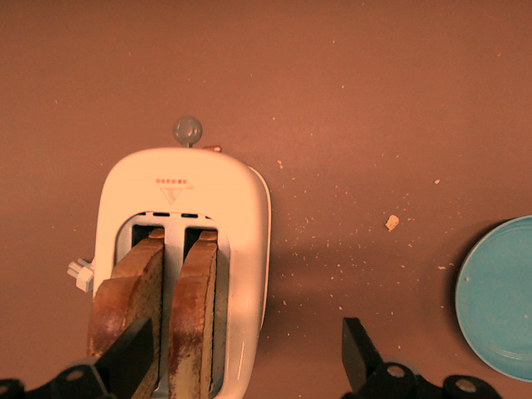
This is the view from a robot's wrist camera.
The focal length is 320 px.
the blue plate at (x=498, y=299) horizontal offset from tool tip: right 29.3 cm
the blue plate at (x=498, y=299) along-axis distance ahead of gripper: 22.3 cm
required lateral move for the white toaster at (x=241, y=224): left
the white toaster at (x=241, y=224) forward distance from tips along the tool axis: 8.4 cm
